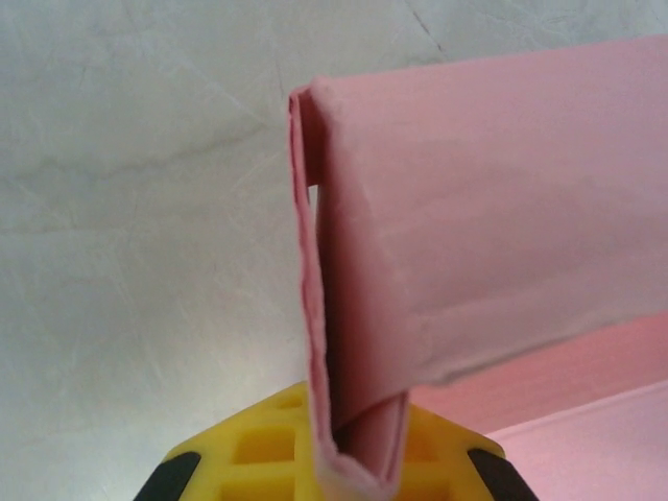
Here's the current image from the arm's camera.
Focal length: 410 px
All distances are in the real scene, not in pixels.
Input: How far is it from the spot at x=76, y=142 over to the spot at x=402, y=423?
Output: 11.1 cm
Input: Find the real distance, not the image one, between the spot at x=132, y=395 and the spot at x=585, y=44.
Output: 22.9 cm
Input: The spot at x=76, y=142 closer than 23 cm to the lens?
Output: yes
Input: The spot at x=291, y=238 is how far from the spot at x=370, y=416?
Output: 7.4 cm
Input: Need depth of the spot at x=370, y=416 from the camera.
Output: 7.2 cm
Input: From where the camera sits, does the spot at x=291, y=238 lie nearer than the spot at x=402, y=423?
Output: no
